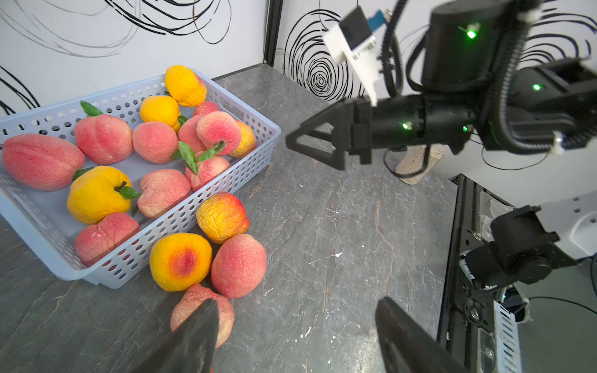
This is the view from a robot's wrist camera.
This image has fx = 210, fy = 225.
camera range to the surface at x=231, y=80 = 0.613 metres.
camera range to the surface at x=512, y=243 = 0.322 metres.
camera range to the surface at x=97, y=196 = 0.265 metres.
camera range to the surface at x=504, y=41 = 0.175 metres.
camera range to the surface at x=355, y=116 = 0.224 metres.
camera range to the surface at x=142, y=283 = 0.276 metres.
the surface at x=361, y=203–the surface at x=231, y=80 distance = 0.492 metres.
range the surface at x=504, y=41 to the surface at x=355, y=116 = 0.129 metres.
